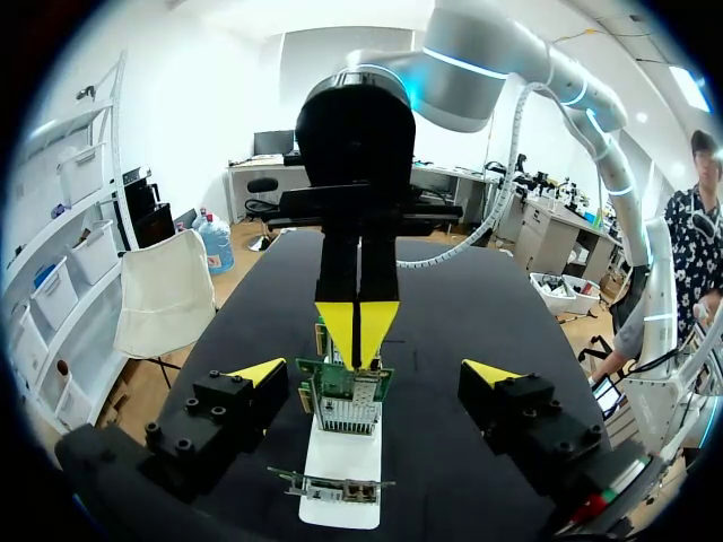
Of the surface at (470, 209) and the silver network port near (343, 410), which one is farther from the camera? The surface at (470, 209) sits farther back.
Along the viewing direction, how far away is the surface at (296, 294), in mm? The camera is 428 millimeters from the surface at (296, 294).
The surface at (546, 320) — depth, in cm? 40.8 centimeters or so.
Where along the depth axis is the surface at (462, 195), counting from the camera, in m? Close to 2.587 meters.
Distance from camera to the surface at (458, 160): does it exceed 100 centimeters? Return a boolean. true
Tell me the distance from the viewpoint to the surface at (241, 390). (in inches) It's 2.5 inches away.
